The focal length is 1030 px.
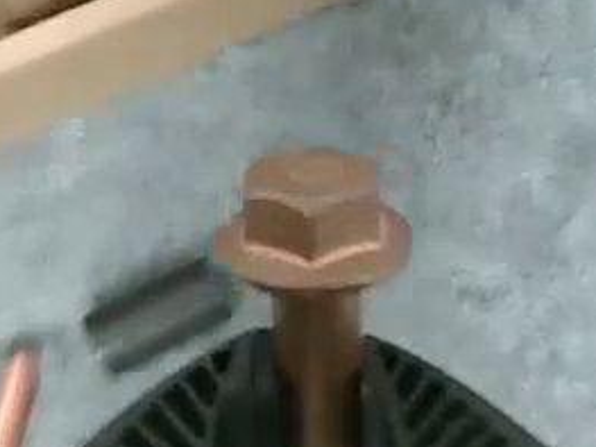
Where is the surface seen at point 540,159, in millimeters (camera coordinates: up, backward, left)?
(15, -236, -56)

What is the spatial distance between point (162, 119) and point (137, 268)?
0.110 feet

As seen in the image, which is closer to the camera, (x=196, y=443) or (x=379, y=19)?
(x=196, y=443)

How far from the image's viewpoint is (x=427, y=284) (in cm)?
23.9

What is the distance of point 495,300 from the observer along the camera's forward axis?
0.794ft

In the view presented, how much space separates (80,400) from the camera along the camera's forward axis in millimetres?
235

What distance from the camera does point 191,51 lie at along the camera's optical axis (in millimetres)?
214

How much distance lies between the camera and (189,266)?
0.231 metres

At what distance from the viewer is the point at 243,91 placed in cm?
22.5

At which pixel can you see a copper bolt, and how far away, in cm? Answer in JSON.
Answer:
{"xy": [311, 330], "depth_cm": 12.1}

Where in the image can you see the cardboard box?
(60, 89)

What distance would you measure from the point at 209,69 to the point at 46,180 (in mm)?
42

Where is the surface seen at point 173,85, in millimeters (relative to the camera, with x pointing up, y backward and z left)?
(30, -223, 27)

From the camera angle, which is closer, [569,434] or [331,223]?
[331,223]

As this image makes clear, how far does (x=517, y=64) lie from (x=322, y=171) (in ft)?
0.412

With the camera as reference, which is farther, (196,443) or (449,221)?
(449,221)

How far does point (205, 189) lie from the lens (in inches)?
8.99

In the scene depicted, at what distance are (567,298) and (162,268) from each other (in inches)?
3.77

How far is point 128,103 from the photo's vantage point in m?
0.223

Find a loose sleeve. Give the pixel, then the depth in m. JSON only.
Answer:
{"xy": [162, 311], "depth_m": 0.233}
